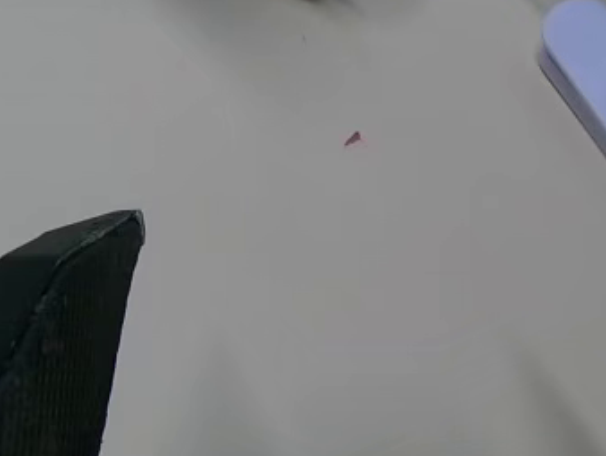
1. Give the 3D distance separating the spot at column 354, row 131 and the spot at column 597, row 117.
A. 6.4 inches
B. 1.6 inches
C. 3.2 inches
D. 0.8 inches
C.
2. Give the 3D distance separating the spot at column 350, row 101 and the spot at column 572, row 442.
A. 4.8 inches
B. 7.6 inches
A.
3. Give the 3D distance separating the spot at column 56, row 365 and the spot at column 565, row 173.
A. 3.5 inches
B. 7.6 inches
B.
